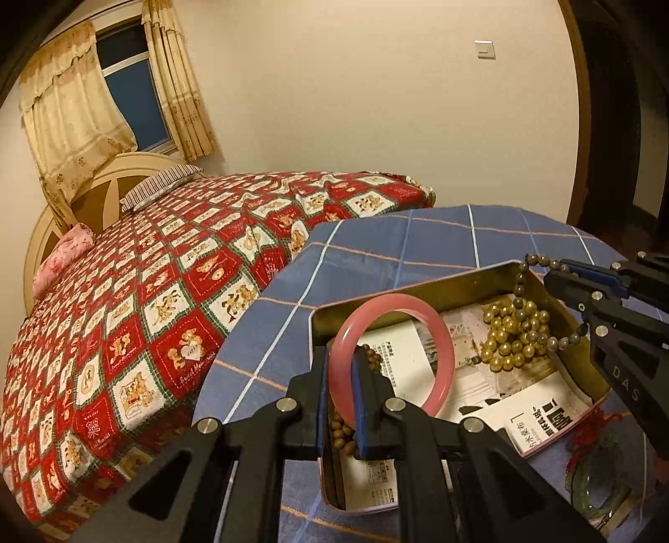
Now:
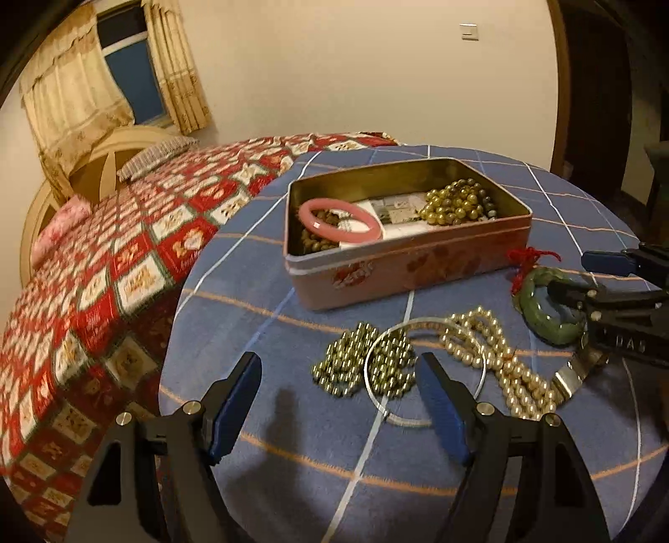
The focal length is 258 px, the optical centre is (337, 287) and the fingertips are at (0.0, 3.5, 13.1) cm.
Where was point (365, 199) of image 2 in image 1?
[409, 321]
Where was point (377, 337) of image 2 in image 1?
out of view
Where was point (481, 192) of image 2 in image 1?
[554, 323]
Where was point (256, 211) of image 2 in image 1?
[264, 328]
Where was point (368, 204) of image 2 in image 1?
[415, 332]
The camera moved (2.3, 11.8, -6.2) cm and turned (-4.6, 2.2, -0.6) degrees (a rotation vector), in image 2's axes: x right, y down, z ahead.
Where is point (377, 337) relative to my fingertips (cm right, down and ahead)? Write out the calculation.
Same point in image 1: out of view, so can't triangulate
Depth by eye ≈ 15.3 cm
Right of the camera = (x - centre x) · depth / focal length = (377 - 337) · 15.3 / 258 = 2.4 cm
Down from the camera = (y - centre y) · depth / focal length = (337 - 287) · 15.3 / 258 = 3.0 cm
From the fingertips = (right, down, depth) - fingertips = (2.4, 3.0, 15.3) - (0.0, 3.5, 13.1) = (2.4, -0.5, 2.2) cm
Between the fingers? no
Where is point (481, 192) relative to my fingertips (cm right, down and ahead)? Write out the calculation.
Same point in image 1: (554, 323)
Lens distortion: too large to triangulate
Depth by eye ≈ 22.2 cm
Right of the camera ≈ 14.8 cm
Down from the camera ≈ -9.8 cm
From the fingertips = (right, down, depth) - fingertips = (14.8, -9.8, 22.2) - (0.0, 3.5, 13.1) = (14.8, -13.3, 9.1) cm
Between the fingers? no
